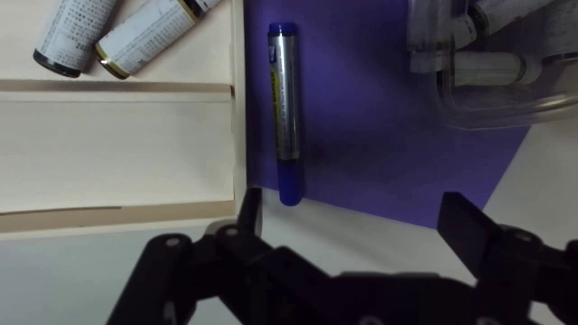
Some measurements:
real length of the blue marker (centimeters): 12.7
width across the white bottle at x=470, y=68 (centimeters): 2.3
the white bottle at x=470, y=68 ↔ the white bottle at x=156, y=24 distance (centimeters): 20.6
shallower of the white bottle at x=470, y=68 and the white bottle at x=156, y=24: white bottle at x=156, y=24
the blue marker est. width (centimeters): 1.7
